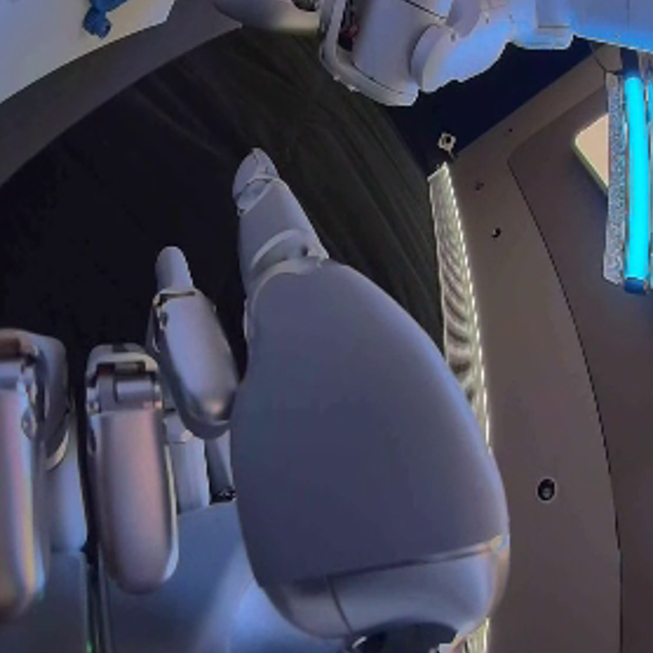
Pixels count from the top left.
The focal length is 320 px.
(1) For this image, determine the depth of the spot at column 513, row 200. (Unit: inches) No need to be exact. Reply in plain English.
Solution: Looking through the camera, the spot at column 513, row 200 is about 81in away.
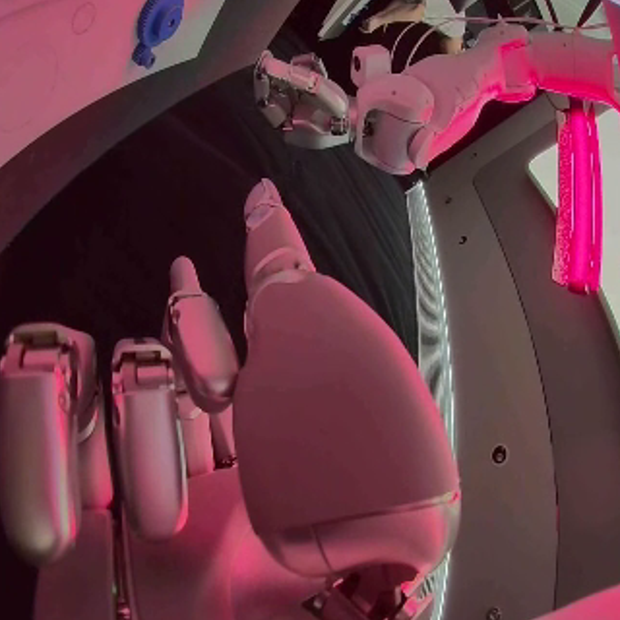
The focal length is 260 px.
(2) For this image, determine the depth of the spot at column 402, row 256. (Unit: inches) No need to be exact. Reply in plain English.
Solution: Looking through the camera, the spot at column 402, row 256 is about 82in away.
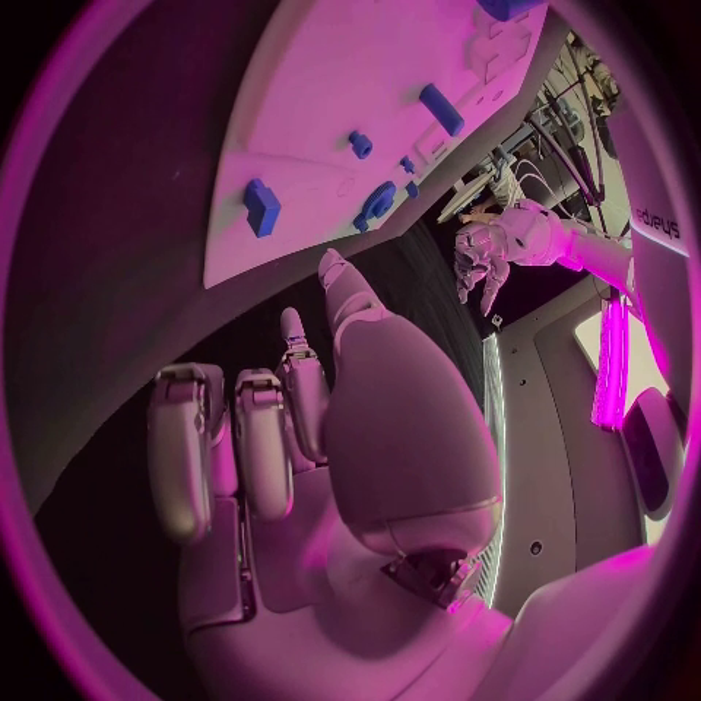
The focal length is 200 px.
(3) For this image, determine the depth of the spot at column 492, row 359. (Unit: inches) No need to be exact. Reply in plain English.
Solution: Looking through the camera, the spot at column 492, row 359 is about 89in away.
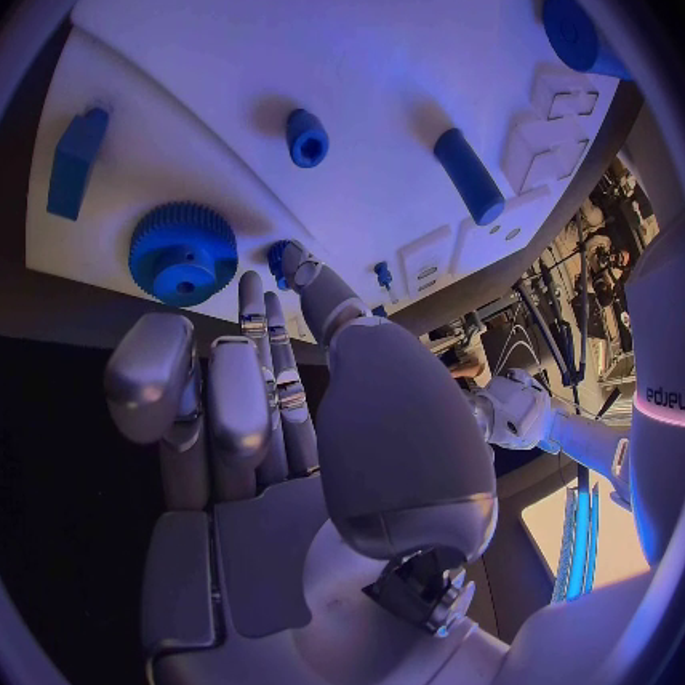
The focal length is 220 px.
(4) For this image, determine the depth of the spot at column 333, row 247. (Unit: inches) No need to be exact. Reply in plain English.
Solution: Looking through the camera, the spot at column 333, row 247 is about 6in away.
